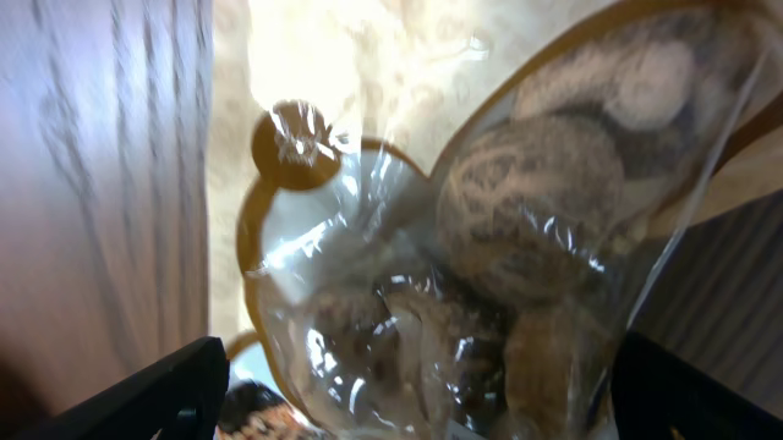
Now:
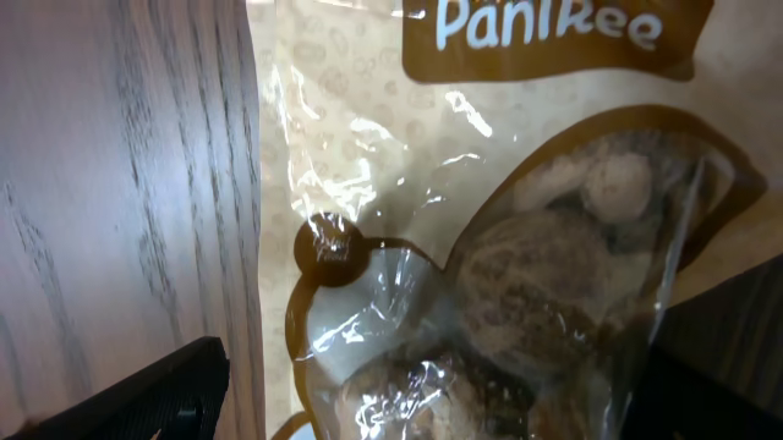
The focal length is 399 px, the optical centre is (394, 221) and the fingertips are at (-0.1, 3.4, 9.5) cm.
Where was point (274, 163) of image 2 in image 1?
[232, 33]
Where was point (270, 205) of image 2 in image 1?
[225, 88]
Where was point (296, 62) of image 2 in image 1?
out of view
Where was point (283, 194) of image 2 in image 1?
[241, 76]
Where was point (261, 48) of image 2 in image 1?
out of view
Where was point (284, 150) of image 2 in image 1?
[245, 18]
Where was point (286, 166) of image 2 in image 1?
[246, 40]
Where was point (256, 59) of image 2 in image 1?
out of view
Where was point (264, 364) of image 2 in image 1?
[210, 277]
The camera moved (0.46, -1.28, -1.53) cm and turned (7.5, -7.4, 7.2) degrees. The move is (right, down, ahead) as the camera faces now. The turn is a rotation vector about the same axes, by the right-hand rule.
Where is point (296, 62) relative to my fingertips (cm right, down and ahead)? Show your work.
In image 1: out of view, so can't triangulate
Estimated depth: about 10.6 cm
Right of the camera = (x - centre x) * depth / focal length = (296 - 394) * 10.6 / 399 = -2.6 cm
Down from the camera = (y - centre y) * depth / focal length = (62 - 221) * 10.6 / 399 = -4.2 cm
Offset = (right, down, depth) - fingertips = (-2.6, -4.2, 10.6) - (-0.1, 3.4, 9.5) = (-2.5, -7.6, 1.1) cm
Would the fingertips close on that exact spot? no
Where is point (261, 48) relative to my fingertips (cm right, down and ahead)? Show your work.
In image 1: out of view, so can't triangulate
Estimated depth: about 10.8 cm
Right of the camera = (x - centre x) * depth / focal length = (261 - 394) * 10.8 / 399 = -3.6 cm
Down from the camera = (y - centre y) * depth / focal length = (48 - 221) * 10.8 / 399 = -4.7 cm
Offset = (right, down, depth) - fingertips = (-3.6, -4.7, 10.8) - (-0.1, 3.4, 9.5) = (-3.5, -8.1, 1.3) cm
Would the fingertips close on that exact spot? no
